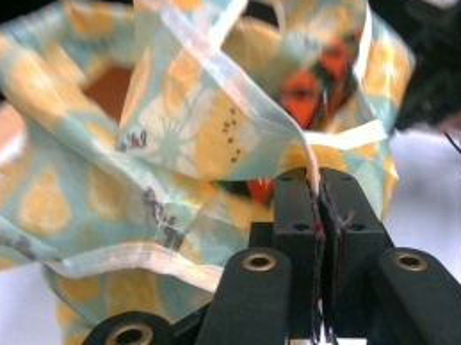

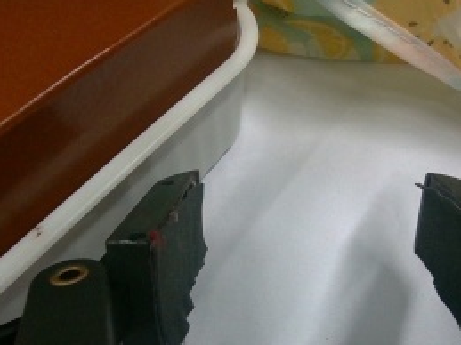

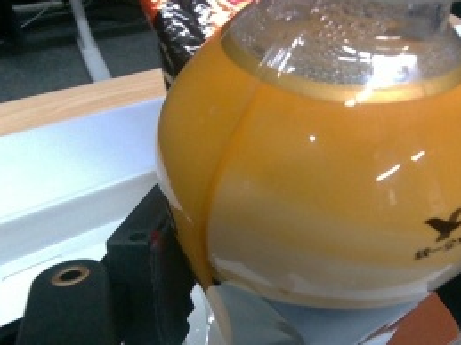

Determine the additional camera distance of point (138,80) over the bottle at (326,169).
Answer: That's about 40.3 cm.
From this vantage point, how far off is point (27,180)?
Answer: It's about 32.3 cm away.
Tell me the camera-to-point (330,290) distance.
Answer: Approximately 6.1 cm.
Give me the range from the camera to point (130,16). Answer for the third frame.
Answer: It's about 191.9 cm away.
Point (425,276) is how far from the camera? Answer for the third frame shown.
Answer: The depth is 6.0 cm.
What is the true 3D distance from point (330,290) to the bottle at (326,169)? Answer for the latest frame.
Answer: Approximately 2.1 cm.
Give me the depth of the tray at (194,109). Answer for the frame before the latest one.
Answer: Approximately 9.5 cm.
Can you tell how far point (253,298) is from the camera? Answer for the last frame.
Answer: About 7.0 cm.
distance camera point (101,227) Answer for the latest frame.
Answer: It's about 28.4 cm away.
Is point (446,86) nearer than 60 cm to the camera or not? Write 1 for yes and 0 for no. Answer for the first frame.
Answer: 1
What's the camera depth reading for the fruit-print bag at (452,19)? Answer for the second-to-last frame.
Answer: 9.5 cm.
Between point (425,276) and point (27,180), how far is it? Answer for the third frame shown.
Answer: Estimated: 32.5 cm.
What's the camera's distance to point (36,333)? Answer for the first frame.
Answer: That's 31.1 cm.
